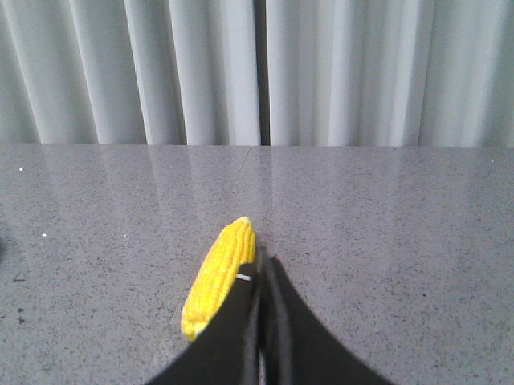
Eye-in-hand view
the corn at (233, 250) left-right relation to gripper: Left.
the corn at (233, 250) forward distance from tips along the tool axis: 0.24 meters.
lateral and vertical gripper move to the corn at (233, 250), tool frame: Left 0.03 meters, then down 0.13 meters.
